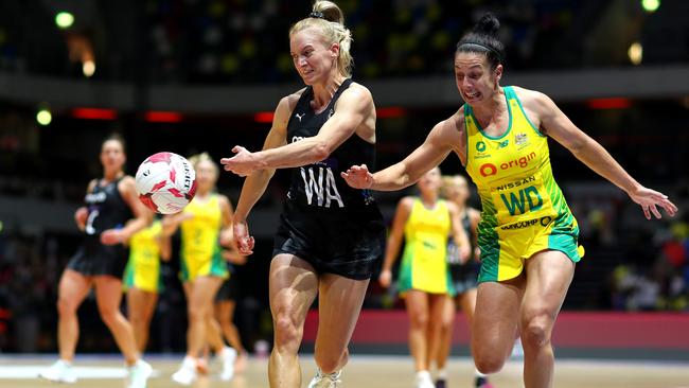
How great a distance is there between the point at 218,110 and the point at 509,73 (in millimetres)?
8252

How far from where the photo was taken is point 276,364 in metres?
6.22

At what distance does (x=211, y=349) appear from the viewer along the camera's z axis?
23.7 m

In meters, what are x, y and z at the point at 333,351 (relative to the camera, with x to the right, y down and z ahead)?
(-0.06, 0.91, 6.66)

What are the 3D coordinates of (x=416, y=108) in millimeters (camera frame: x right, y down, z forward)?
(1839, -2193, 29766)

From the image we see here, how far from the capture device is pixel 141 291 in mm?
15078

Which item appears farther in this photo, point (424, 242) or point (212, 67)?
point (212, 67)

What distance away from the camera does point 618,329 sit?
21.7 metres

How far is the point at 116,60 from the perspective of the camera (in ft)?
101

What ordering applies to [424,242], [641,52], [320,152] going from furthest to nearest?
[641,52] → [424,242] → [320,152]

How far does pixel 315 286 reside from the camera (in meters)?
6.56

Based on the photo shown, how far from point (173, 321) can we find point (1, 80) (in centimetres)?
877

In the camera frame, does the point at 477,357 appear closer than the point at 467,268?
Yes

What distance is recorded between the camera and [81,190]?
29938 mm

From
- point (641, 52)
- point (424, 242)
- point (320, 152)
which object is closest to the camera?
point (320, 152)

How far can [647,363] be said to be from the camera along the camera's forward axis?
20.9 metres

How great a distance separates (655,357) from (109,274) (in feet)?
42.3

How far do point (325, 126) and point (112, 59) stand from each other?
2554 centimetres

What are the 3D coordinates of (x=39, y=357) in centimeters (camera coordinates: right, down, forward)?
(-527, 283, 2003)

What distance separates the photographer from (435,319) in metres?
12.5

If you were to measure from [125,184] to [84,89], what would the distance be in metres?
19.7

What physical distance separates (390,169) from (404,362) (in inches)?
566

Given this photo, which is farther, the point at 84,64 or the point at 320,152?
the point at 84,64
